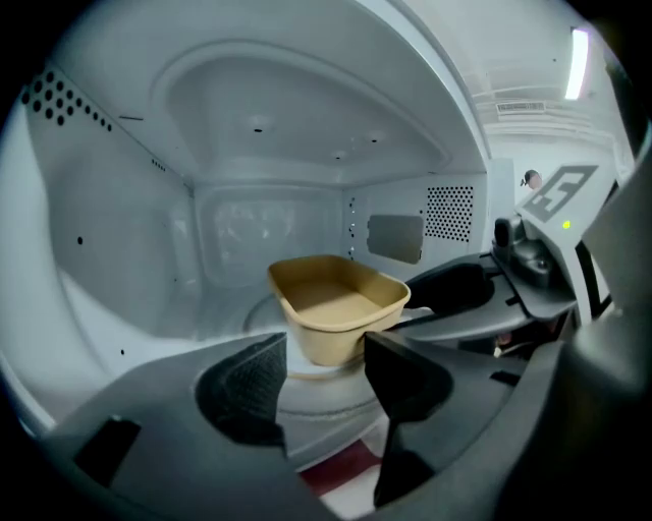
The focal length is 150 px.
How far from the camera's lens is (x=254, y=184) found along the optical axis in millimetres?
228

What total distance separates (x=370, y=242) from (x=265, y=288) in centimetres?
20.8

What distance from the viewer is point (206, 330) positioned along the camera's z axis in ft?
0.46

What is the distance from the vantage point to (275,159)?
0.18 m

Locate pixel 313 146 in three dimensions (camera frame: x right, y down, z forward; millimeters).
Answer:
(-16, -131, 151)

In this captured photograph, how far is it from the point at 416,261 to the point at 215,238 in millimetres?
320

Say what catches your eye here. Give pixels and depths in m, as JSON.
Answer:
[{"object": "tan container", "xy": [335, 297], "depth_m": 0.173}]

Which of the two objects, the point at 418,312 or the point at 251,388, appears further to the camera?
the point at 418,312

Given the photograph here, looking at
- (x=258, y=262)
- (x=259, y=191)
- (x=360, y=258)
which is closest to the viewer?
(x=259, y=191)

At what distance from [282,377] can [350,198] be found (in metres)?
0.31

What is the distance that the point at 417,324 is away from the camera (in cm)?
9.2

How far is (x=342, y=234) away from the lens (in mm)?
345

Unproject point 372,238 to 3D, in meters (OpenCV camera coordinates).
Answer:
(0.083, -0.040, 0.274)

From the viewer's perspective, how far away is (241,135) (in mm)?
108

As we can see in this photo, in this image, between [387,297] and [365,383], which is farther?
[387,297]

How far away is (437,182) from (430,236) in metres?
0.07

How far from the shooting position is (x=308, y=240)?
32.4cm

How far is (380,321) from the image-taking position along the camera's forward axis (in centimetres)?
10.6
